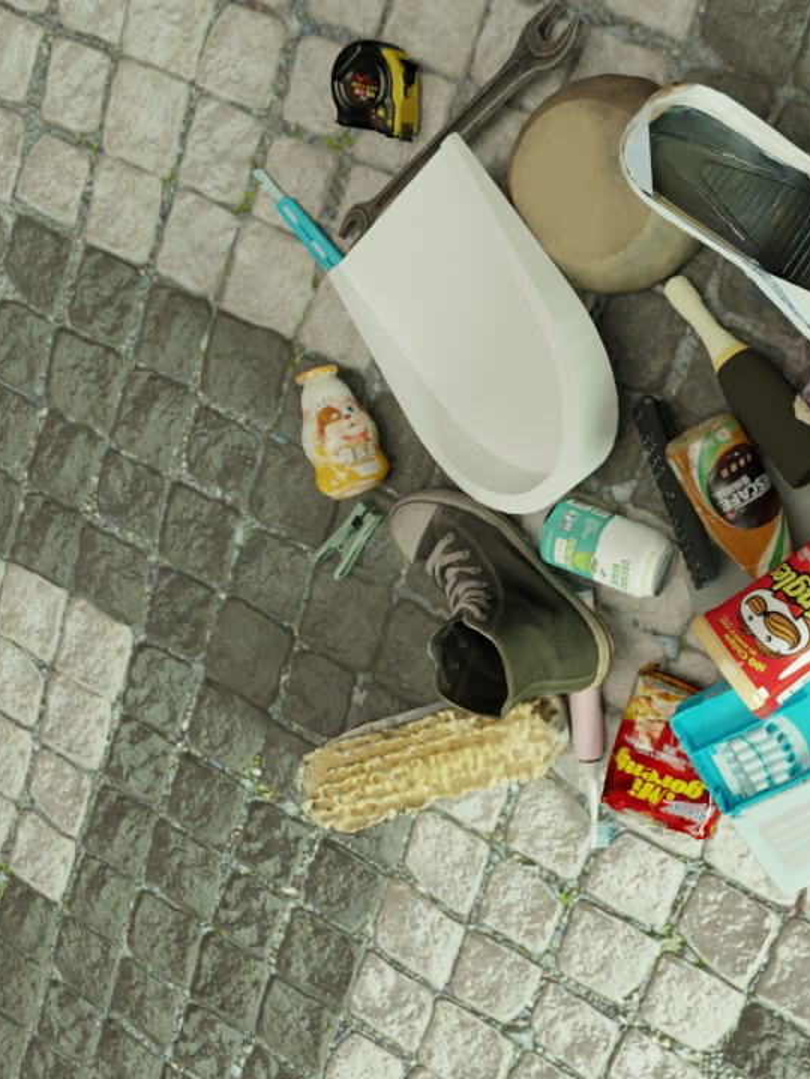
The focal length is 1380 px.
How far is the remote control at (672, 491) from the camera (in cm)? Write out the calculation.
Edge pixels: (643, 395), (710, 583)
Real size across the line of sight ≈ 15.2 cm
Size in the image = √((710 − 643)² + (583 − 395)²) = 200 px
Depth = focal length × real size ÷ size in the image = 1380 × 15.2 ÷ 200 = 104.9 cm
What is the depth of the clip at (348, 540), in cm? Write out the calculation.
Edge pixels: (372, 502), (318, 563)
Real size across the line of sight ≈ 7.1 cm
Size in the image = √((372 − 318)² + (563 − 502)²) = 81 px
Depth = focal length × real size ÷ size in the image = 1380 × 7.1 ÷ 81 = 121.0 cm
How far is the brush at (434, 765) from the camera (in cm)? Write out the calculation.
Edge pixels: (299, 806), (567, 727)
Real size across the line of sight ≈ 24.0 cm
Size in the image = √((567 − 299)² + (806 − 727)²) = 279 px
Depth = focal length × real size ÷ size in the image = 1380 × 24.0 ÷ 279 = 118.7 cm
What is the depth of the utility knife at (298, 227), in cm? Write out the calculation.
Edge pixels: (255, 169), (336, 266)
Real size across the line of sight ≈ 10.6 cm
Size in the image = √((336 − 255)² + (266 − 169)²) = 126 px
Depth = focal length × real size ÷ size in the image = 1380 × 10.6 ÷ 126 = 116.1 cm
